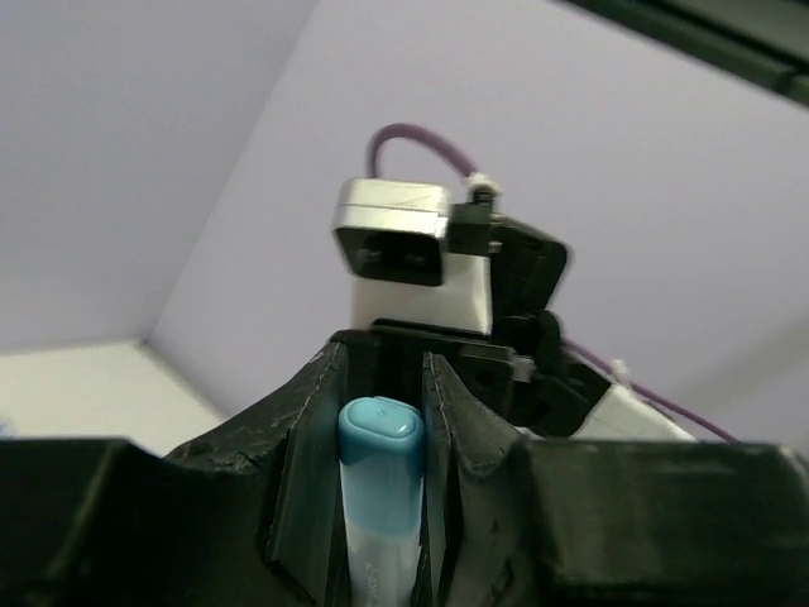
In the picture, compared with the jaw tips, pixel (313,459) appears lower.
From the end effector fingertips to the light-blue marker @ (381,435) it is 0.04 m.
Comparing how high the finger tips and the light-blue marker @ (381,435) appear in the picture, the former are higher.
